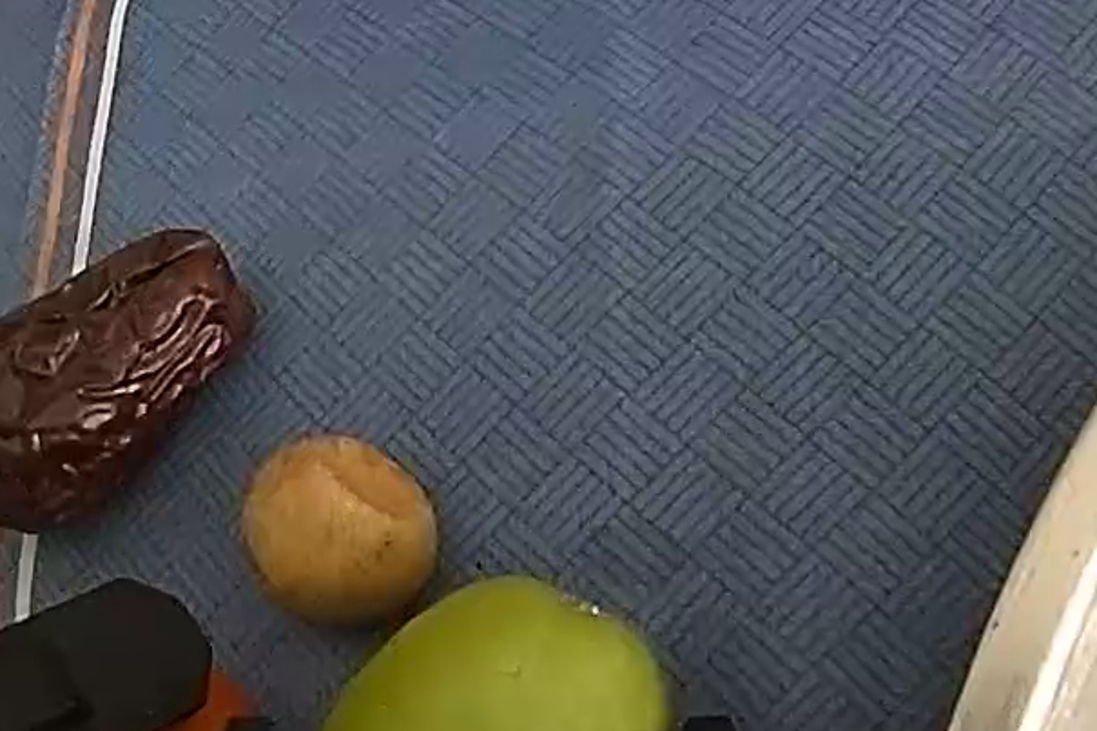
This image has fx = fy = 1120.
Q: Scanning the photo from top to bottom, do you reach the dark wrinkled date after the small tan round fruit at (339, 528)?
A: no
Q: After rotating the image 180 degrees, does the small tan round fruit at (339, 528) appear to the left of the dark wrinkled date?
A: yes
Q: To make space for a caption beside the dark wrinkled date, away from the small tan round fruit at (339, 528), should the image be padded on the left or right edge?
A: left
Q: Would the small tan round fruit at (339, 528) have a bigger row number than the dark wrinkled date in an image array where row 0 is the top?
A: yes
